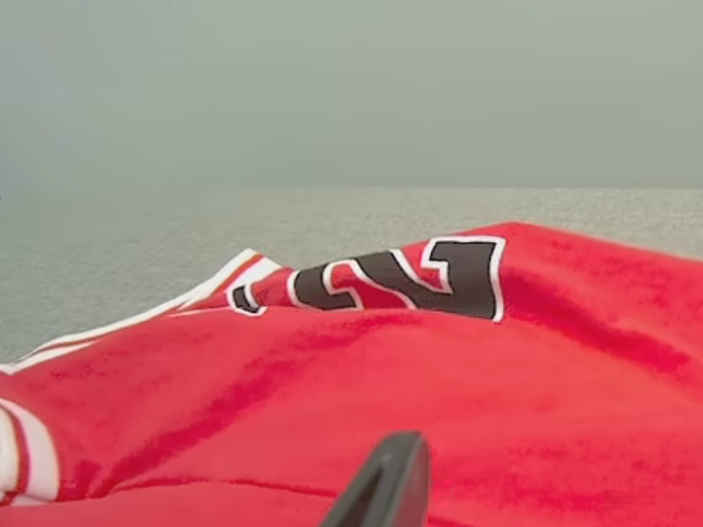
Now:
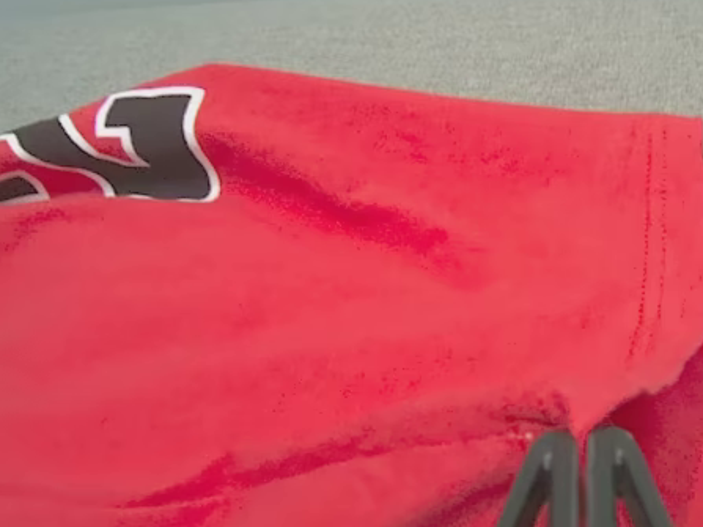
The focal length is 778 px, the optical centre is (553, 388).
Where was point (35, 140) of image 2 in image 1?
[368, 266]
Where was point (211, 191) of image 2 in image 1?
[497, 314]
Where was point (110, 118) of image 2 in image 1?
[433, 255]
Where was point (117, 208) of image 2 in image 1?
[433, 319]
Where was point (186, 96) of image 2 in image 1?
[492, 243]
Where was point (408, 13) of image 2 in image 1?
[617, 202]
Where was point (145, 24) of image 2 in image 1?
[400, 197]
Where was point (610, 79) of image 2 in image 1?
out of view
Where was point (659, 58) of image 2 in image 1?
out of view
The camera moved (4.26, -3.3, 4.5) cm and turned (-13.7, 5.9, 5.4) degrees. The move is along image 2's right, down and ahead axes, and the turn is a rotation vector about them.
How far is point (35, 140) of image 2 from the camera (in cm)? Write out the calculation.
Same point in image 1: (368, 266)
Lens distortion: too large to triangulate
Depth by eye ≈ 21.5 cm
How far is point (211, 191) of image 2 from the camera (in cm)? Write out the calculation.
Same point in image 1: (497, 314)
Lens distortion: small
Corrected for the turn = (497, 314) rotated by (13.7, -5.9, -5.4) degrees = (394, 126)
Disparity in x = 394 − 211 = 183 px
Pixels from centre = 394 − 553 = -159 px
Depth = (focal length × move right − pixels from centre × move ahead) ÷ disparity = (778 × 4.26 − (-159) × 4.5) ÷ 183 = (3314.28 − (-715.5)) ÷ 183 = 4029.78 ÷ 183 = 22.0 cm
